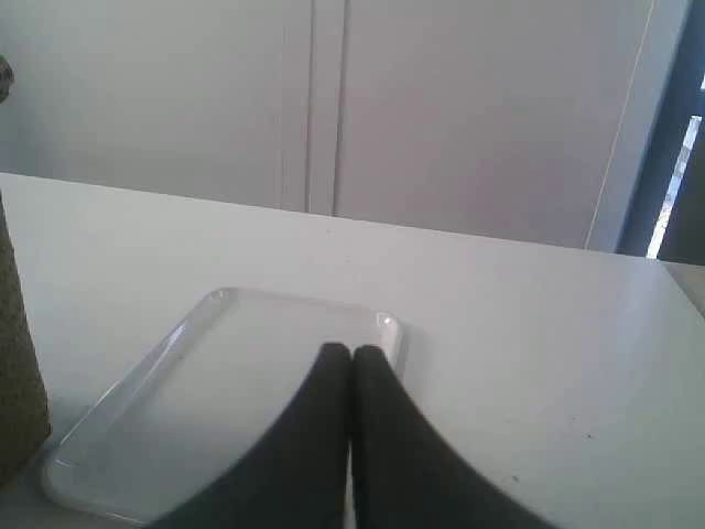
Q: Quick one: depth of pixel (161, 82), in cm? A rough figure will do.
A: 99 centimeters.
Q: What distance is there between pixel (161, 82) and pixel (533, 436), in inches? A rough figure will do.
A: 34 inches.
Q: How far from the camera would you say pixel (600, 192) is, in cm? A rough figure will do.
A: 93 centimeters.
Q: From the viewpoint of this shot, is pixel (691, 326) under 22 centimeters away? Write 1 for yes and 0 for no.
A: 0
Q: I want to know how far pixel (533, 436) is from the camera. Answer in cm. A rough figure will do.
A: 40 centimeters.
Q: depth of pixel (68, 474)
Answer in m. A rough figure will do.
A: 0.34 meters.
